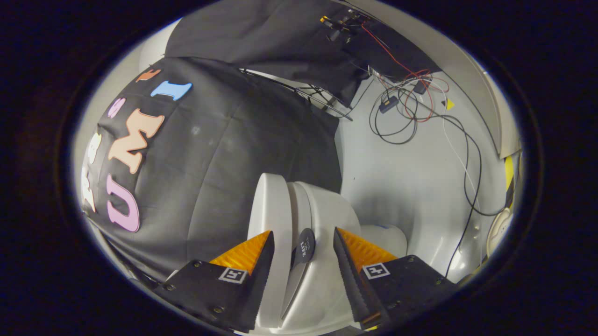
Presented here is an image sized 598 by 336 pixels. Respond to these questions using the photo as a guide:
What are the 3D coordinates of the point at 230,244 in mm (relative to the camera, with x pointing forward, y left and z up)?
(567, 325, -363)

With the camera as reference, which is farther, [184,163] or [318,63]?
[318,63]

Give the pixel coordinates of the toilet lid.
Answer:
(270, 219)

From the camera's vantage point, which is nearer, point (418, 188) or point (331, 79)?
point (418, 188)

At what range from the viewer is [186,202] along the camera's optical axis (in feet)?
1.690

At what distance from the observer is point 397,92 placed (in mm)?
492

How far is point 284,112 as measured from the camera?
2.548 ft

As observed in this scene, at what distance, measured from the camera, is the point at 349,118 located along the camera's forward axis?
2.938 feet

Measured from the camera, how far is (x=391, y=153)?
511 millimetres

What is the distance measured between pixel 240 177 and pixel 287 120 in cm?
42.3

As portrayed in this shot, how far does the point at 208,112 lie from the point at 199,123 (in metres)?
0.078

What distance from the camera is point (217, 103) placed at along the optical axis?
622 mm

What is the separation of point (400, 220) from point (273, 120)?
0.755 metres

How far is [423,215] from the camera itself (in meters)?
0.311

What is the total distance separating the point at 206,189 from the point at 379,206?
70.2cm

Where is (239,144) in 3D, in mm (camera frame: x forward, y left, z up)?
(645, 289, 156)

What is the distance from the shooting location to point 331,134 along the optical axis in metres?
0.993

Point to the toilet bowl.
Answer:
[327, 210]

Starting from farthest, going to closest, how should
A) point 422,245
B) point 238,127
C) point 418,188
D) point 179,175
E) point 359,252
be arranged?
point 238,127
point 179,175
point 418,188
point 422,245
point 359,252
